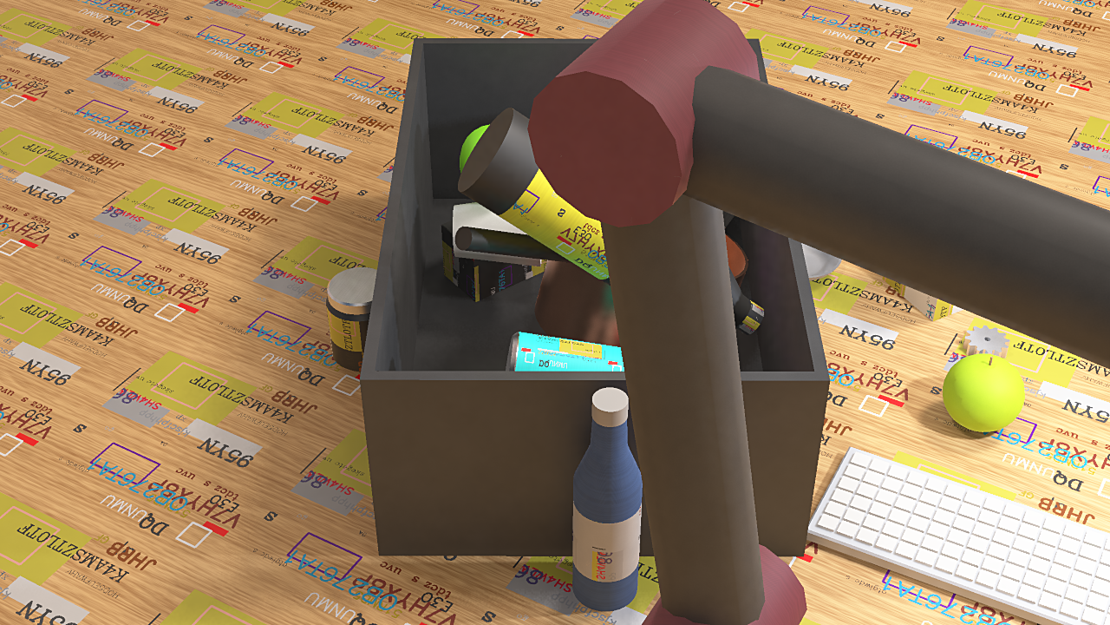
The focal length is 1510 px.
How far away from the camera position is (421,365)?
163.4 centimetres

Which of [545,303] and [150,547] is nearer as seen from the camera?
[150,547]

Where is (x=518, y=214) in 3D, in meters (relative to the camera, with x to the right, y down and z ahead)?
(-0.033, -0.086, 1.337)

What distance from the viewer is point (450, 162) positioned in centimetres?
184.7

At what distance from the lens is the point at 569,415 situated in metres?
1.310

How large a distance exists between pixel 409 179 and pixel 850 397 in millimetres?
518

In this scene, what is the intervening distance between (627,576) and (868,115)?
925 millimetres

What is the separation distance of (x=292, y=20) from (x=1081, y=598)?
56.01 inches

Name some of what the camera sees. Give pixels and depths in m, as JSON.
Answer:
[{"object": "gear", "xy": [986, 342], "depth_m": 1.644}, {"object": "keyboard", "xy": [965, 541], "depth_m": 1.414}]

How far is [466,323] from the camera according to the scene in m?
1.689

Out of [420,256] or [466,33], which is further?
[466,33]

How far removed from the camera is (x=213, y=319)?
1.701 m

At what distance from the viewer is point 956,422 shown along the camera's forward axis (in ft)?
5.137

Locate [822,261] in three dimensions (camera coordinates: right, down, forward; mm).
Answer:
(314, -60, 1775)

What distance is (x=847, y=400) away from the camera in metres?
1.592

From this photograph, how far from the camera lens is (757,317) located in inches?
56.28

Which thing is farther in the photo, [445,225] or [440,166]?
[440,166]

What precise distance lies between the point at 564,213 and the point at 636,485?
24.7 cm
